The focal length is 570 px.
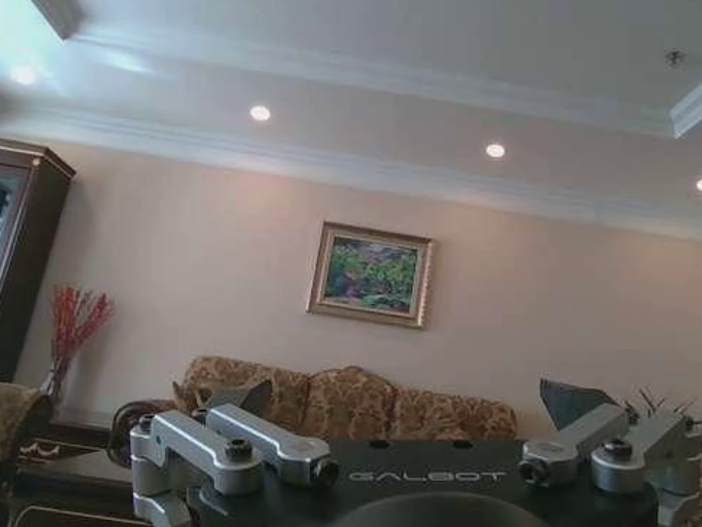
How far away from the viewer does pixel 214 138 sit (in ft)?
12.72

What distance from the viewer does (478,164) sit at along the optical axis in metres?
3.68

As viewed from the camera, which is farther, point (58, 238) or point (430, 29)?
point (58, 238)

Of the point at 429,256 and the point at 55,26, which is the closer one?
the point at 55,26

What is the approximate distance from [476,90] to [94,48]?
6.752 feet

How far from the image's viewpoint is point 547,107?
2940 millimetres

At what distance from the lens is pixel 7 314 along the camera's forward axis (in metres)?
3.36

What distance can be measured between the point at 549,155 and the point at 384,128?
1.02 metres

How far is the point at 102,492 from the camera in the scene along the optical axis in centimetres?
152.1

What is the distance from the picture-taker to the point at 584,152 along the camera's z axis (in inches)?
129.80

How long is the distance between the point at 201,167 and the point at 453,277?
1.85 m

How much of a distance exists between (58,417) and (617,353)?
3308mm

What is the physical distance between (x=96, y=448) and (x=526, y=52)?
2.73m

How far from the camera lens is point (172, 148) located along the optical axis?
3.88 metres

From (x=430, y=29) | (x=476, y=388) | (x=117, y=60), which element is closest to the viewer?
(x=430, y=29)

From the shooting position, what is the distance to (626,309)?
366.4 centimetres

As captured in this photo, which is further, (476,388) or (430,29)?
(476,388)

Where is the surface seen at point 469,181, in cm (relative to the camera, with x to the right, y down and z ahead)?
(81.9, -56.5, 384.7)

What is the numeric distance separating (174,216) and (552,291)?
254.7 cm

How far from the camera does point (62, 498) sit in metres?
1.53

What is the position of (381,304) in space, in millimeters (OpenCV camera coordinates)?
(201, 264, 3651)

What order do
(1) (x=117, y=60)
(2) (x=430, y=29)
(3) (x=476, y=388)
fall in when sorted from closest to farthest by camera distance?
(2) (x=430, y=29), (1) (x=117, y=60), (3) (x=476, y=388)

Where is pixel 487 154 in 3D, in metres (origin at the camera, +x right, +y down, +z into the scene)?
(0.861, -0.692, 3.524)
